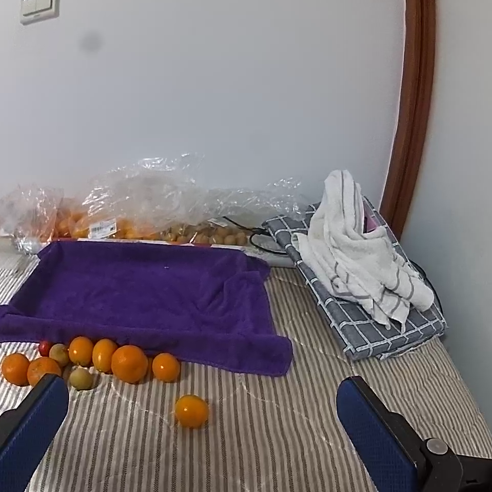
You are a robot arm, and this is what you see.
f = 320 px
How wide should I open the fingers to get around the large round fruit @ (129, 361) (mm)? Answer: 41
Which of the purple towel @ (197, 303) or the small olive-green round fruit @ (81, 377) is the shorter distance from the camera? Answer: small olive-green round fruit
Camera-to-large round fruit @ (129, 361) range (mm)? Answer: 329
